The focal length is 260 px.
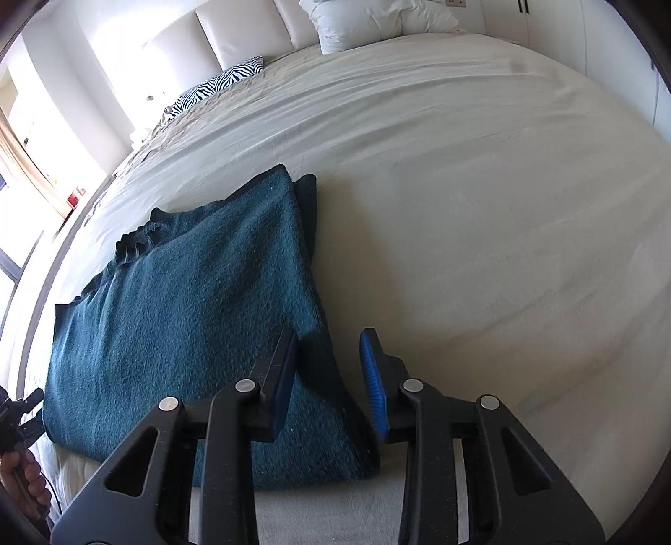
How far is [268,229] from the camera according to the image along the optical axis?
19.4 centimetres

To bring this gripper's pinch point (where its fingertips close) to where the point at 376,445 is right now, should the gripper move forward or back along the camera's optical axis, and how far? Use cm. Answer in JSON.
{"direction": "back", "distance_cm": 2.2}

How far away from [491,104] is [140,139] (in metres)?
2.410

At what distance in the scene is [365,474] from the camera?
0.313 feet

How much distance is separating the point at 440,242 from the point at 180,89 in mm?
1949

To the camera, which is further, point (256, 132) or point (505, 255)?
point (256, 132)

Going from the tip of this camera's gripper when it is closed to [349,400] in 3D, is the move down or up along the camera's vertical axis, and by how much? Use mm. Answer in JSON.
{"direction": "down", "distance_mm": 26}

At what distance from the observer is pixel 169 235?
0.904 feet

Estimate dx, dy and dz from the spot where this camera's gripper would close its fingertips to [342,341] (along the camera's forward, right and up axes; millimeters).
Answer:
(22, 8, -6)

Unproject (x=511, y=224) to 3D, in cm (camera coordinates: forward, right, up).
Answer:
(15.3, 13.3, 3.4)

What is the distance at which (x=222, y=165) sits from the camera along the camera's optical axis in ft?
1.181

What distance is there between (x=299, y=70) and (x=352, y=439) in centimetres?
97.5

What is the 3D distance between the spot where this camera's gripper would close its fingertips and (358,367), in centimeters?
2.6

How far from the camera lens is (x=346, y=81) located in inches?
16.98

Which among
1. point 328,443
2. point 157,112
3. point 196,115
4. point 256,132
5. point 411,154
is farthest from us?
point 157,112

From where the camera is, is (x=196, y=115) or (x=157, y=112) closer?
(x=196, y=115)

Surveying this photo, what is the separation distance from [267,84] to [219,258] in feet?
2.685

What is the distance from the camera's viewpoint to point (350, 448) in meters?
0.100

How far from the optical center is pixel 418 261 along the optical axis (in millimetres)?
165

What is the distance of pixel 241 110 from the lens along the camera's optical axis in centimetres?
57.5

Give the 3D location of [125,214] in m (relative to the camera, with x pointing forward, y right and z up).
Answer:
(0.447, -0.459, 0.128)

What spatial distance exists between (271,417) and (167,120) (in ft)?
5.877

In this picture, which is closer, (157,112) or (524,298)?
(524,298)

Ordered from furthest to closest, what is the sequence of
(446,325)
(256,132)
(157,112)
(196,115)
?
(157,112) > (196,115) > (256,132) > (446,325)

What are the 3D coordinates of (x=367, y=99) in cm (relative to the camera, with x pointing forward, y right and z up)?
(33.6, 6.1, 26.5)

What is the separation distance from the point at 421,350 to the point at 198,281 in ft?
0.553

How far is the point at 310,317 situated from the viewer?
13.9 centimetres
